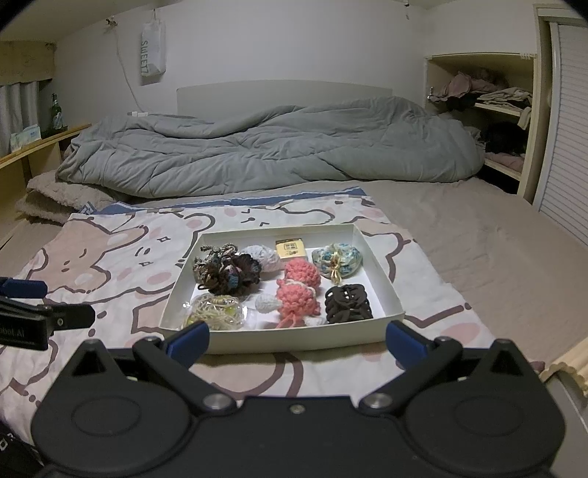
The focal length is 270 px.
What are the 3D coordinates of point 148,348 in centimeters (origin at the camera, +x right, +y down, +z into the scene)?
(-4.9, 3.0, 7.6)

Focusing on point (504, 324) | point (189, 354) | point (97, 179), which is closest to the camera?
point (189, 354)

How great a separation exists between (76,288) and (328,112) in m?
1.16

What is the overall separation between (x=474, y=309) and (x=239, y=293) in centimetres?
40.0

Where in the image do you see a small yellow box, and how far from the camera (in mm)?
(291, 248), 502 mm

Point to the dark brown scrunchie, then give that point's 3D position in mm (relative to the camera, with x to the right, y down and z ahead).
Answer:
(230, 274), at (-104, 29, 398)

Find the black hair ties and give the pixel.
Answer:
(347, 303)

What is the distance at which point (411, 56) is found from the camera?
116.6 cm

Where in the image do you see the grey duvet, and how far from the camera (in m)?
(276, 147), 0.944 m

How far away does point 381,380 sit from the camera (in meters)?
0.28

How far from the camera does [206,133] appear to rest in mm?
1068

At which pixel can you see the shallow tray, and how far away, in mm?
[283,340], 315 mm

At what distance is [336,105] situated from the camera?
3.720ft

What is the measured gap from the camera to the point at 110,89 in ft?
3.33

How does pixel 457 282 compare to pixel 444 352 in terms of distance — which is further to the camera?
pixel 457 282

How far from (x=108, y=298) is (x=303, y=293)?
14.25 inches

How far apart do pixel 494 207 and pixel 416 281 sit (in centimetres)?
60.1

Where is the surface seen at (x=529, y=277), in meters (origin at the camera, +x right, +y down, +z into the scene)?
(0.511, 0.050, 0.451)

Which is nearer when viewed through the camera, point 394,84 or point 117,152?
point 117,152

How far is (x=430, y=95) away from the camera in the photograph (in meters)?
1.26

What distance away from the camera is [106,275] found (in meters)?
0.47

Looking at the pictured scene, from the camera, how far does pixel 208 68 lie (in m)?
1.09
